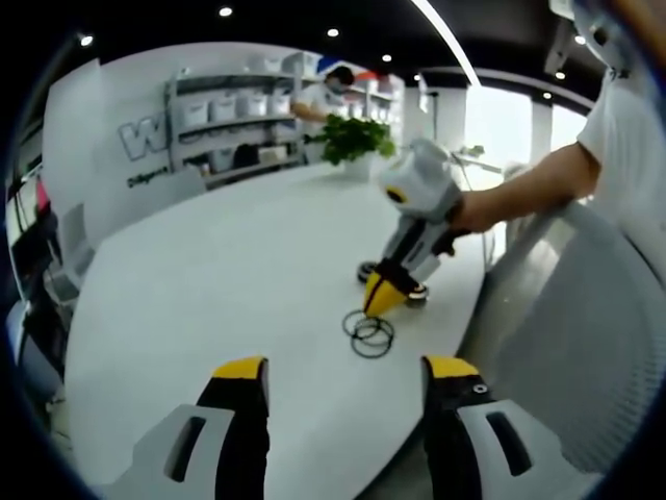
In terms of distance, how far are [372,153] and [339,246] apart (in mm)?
625

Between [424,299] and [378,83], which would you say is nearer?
[424,299]

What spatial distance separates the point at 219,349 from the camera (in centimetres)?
21.3

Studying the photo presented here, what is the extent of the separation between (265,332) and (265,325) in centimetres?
1.3

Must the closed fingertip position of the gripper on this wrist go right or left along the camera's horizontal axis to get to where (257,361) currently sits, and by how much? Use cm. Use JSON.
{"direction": "left", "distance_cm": 4.5}

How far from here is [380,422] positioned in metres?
0.15

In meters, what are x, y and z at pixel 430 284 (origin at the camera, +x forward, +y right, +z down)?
(0.307, 0.133, 0.043)

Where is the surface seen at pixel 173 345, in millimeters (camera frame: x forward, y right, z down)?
(208, -215, 115)

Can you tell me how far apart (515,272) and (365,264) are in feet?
0.77

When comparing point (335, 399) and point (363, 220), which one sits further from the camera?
point (363, 220)

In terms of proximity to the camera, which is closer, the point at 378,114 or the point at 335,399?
the point at 335,399

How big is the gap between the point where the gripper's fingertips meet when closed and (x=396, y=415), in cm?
10.1

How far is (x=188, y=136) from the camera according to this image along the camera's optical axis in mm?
1738

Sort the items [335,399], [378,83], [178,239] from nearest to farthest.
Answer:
1. [335,399]
2. [178,239]
3. [378,83]

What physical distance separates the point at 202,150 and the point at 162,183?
4.926ft

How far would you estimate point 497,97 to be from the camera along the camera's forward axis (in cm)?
286.4

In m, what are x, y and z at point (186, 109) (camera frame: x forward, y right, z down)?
(1.288, -1.369, -1.301)

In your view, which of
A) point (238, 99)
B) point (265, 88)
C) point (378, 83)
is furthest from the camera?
point (378, 83)

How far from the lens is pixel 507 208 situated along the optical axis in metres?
0.22

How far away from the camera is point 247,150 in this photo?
200.2 cm

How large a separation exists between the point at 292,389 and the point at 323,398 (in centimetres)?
3.1

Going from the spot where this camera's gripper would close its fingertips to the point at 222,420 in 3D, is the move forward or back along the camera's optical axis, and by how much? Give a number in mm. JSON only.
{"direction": "back", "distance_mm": 66}

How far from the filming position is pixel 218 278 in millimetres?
333

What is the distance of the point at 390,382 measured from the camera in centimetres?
18.3

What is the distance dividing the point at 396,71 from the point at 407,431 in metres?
5.46

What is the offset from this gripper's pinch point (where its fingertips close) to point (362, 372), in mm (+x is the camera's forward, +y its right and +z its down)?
(80, 19, 56)

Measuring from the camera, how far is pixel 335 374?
19.4 cm
